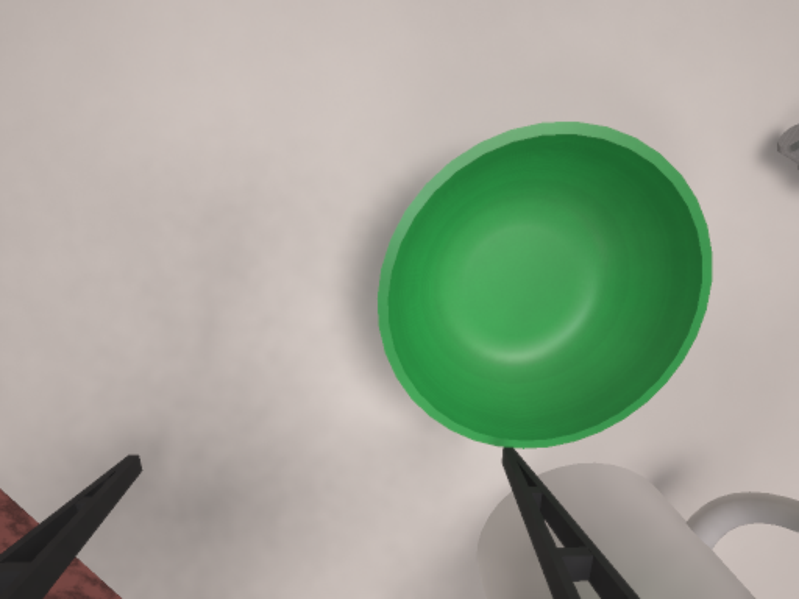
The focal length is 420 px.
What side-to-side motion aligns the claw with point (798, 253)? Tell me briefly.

16.8 centimeters right to line up with point (798, 253).

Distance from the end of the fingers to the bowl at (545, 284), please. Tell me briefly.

About 9.3 centimeters straight-line.

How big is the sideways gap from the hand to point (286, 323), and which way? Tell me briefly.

Best guess: 1.6 centimeters left.

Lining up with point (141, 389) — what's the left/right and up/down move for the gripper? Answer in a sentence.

Go 7.0 centimeters left and 0.8 centimeters up.

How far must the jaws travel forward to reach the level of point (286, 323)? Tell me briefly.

Roughly 3.1 centimeters ahead of the tips.

